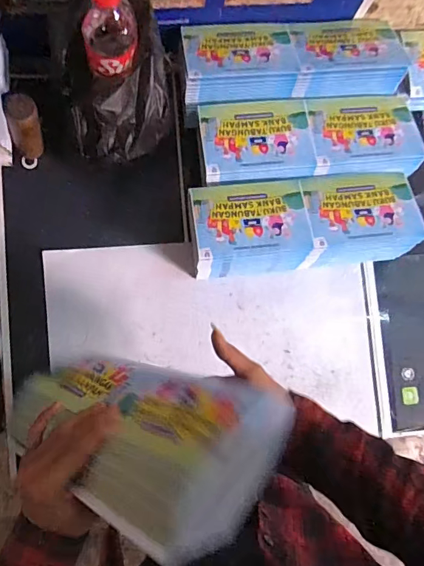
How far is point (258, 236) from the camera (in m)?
0.55
